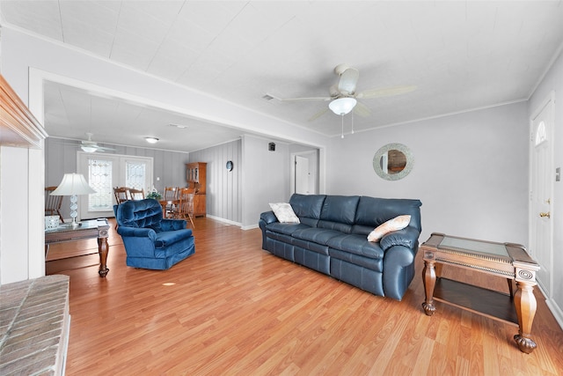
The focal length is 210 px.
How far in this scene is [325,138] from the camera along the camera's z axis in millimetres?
5648

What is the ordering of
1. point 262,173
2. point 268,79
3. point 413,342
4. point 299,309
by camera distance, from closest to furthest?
point 413,342 → point 299,309 → point 268,79 → point 262,173

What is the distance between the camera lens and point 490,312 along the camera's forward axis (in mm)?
1728

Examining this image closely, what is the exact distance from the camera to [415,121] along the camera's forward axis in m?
4.30

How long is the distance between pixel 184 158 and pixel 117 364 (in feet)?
25.7

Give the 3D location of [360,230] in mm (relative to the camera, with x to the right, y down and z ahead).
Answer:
(1135, 609, 3000)

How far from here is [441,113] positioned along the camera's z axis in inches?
153

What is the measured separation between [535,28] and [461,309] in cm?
259

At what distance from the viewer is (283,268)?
9.83 ft

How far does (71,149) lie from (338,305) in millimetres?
8393

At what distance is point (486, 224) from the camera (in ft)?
11.7

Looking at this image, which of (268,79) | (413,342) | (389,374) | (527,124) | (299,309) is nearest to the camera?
(389,374)

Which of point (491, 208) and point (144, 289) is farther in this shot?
point (491, 208)

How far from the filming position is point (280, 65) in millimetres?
2377

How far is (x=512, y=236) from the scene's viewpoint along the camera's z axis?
3338mm

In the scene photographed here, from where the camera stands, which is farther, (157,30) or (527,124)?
(527,124)

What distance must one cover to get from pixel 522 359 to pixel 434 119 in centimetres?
389

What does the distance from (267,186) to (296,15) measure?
4.45 meters

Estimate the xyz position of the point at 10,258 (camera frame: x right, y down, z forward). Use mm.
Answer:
(-2213, 574, 1697)

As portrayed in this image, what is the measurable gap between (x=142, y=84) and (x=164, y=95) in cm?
25

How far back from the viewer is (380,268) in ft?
7.17

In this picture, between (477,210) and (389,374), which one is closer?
(389,374)

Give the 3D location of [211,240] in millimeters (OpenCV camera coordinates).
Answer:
(-1462, 1103, 4352)
